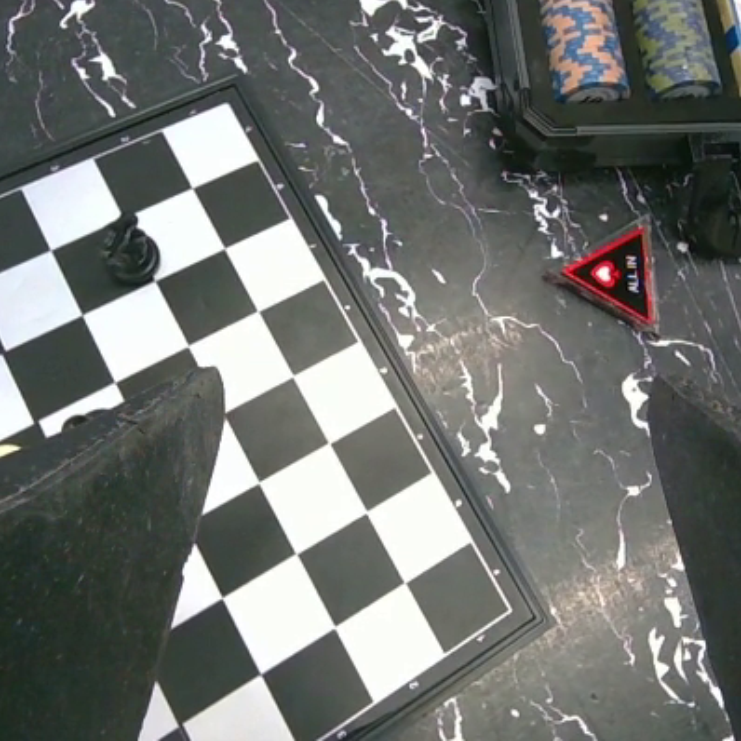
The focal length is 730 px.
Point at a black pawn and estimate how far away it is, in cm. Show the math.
Location: (129, 248)
Endpoints: (108, 270), (150, 237)
Size in the image = √((150 - 108)² + (270 - 237)²) = 53 px
Real size ≈ 2.4 cm
Depth = focal length × real size / size in the image = 730 × 2.4 / 53 = 33.1 cm
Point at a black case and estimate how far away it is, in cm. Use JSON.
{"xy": [721, 136], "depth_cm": 38.1}
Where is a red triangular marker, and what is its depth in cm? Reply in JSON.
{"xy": [613, 276], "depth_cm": 39.8}
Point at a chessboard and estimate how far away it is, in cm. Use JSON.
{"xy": [352, 587], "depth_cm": 32.2}
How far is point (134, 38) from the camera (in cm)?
39.8
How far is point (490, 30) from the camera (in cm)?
41.3
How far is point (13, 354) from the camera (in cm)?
32.4
